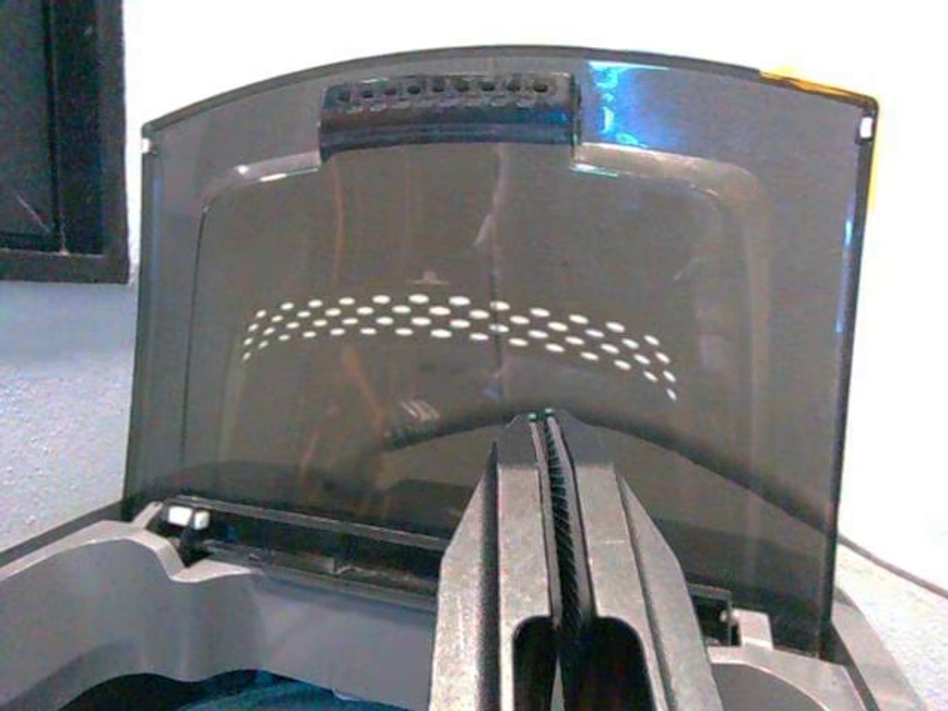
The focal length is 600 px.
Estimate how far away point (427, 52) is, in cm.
34.2
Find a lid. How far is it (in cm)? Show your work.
Location: (406, 251)
Opposite edges: (142, 298), (847, 363)
Size in pixels = √((847 - 142)² + (363 - 298)²) = 708 px
Real size ≈ 43.0 cm
Distance from the camera = focal length · real size / size in pixels = 600 · 43.0 / 708 = 36.4 cm
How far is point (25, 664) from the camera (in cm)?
32.2
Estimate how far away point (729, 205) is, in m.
0.307
